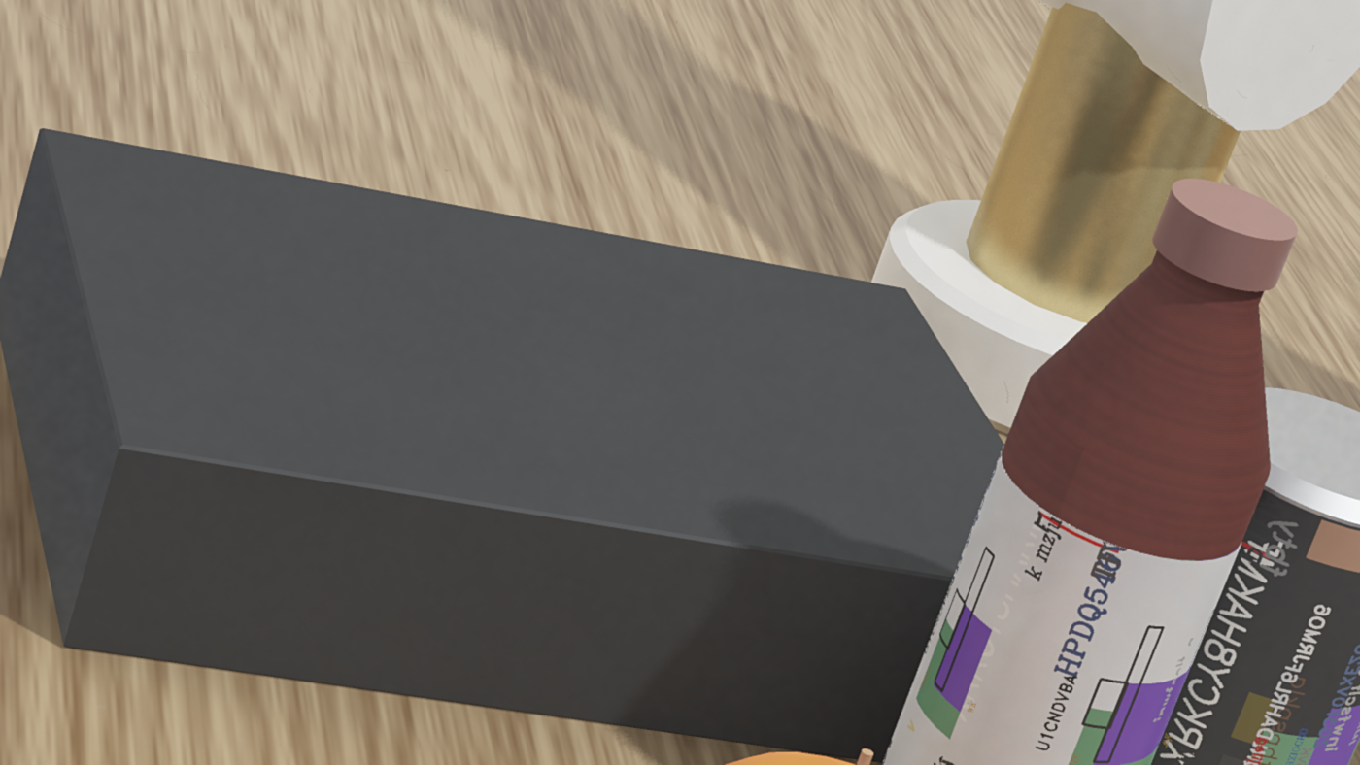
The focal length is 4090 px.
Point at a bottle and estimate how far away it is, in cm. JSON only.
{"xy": [1111, 511], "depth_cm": 91.9}
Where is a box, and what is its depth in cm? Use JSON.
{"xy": [479, 452], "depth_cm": 99.5}
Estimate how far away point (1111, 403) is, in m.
0.918
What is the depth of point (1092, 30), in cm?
122.9
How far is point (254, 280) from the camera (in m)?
1.045
